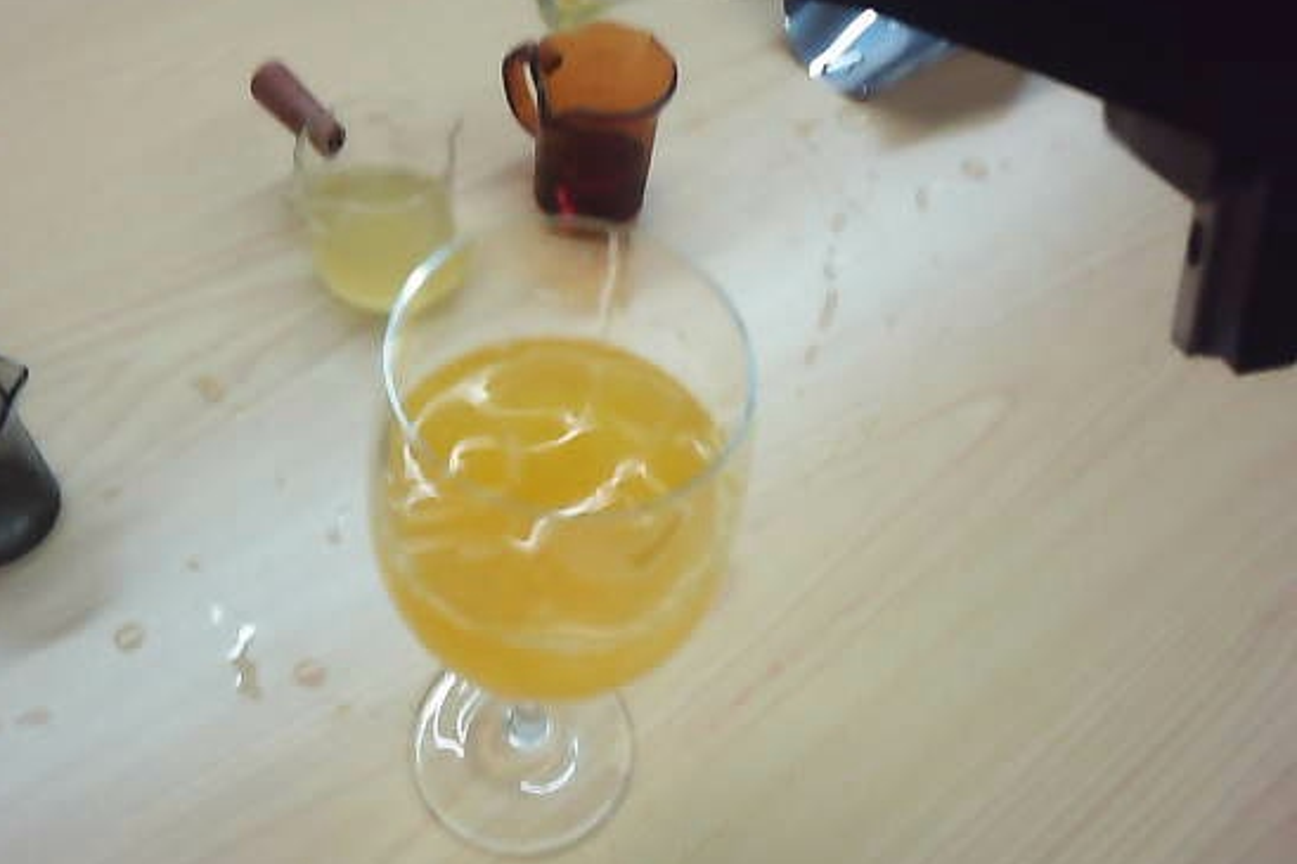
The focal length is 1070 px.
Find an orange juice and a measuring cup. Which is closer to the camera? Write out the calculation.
Orange juice: at (547, 529), depth ≈ 18.9 cm
Measuring cup: at (590, 91), depth ≈ 43.6 cm
Depths: 18.9 < 43.6
Closer: orange juice
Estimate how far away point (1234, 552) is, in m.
0.415
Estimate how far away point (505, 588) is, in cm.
19.6
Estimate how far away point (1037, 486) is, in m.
0.424
